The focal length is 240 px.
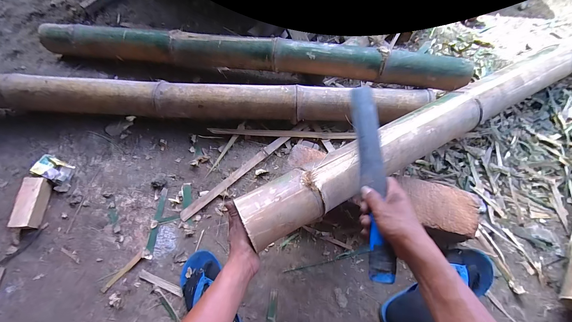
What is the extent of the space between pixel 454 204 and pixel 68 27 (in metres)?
1.326

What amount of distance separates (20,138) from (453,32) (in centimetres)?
158.8

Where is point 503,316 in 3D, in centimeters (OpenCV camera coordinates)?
(50.4, 36.0, 56.1)

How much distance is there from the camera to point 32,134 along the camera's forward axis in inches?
29.54

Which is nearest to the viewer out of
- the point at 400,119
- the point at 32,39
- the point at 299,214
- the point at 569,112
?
the point at 299,214

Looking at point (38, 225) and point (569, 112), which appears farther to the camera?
point (569, 112)

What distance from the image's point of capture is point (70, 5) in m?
1.089

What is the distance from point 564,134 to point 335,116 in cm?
76.7

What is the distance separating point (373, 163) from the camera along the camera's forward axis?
0.432 metres

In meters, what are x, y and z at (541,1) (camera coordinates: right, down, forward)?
(1.171, -0.729, 1.108)

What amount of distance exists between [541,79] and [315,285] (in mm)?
840

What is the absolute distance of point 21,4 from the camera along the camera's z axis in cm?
113.7

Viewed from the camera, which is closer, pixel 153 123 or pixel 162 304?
pixel 162 304

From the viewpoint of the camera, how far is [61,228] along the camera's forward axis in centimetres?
64.6

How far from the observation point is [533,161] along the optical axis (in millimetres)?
747

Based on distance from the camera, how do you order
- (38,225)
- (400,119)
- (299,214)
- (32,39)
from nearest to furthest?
(299,214) < (400,119) < (38,225) < (32,39)

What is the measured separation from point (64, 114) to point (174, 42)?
1.311 feet

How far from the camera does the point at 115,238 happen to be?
635 millimetres

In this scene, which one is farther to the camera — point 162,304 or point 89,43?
point 89,43

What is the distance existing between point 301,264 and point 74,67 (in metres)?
1.047

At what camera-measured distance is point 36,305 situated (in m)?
0.573

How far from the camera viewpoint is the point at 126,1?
1.085 metres

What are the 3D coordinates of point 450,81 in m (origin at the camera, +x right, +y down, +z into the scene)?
(0.465, -0.225, 0.683)
